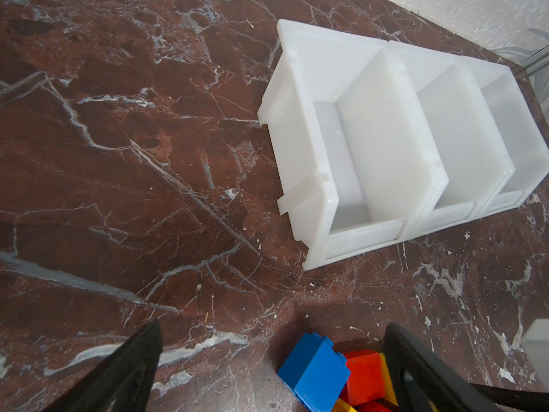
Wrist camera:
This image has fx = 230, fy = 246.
distance from camera to the square blue brick at (314, 371)? Answer in inches.

Somewhere near 6.7 inches.

Estimate the camera's range to the surface at (375, 87). Answer in inches.

Roughly 9.3 inches from the viewpoint.

From where the camera stands, is the surface at (432, 224) or the surface at (544, 252) closer?

It looks like the surface at (432, 224) is nearer.

Quick one: depth of the surface at (486, 308)? Answer in inches.

It's 11.8 inches away.

Is it the surface at (318, 362) or the surface at (439, 102) that's farther from the camera?

The surface at (439, 102) is further away.

How far is the surface at (439, 102) from the square blue brick at (314, 371)? Answer in inches.

Looks like 12.7 inches.

